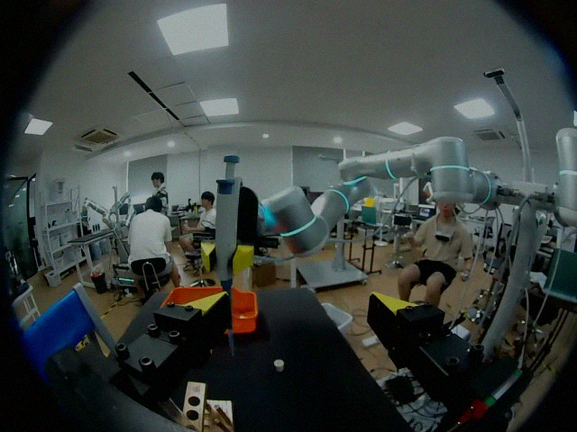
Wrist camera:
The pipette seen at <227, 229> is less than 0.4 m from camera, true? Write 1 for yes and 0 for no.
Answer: 1
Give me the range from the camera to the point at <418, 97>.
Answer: 1.95 m
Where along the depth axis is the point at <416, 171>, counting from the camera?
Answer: 0.47 m
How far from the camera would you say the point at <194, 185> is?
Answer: 4.78 m
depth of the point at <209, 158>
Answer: 4.69 m
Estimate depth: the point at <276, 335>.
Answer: 0.48 m
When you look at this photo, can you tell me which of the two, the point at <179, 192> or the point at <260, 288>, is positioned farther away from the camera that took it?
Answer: the point at <179, 192>
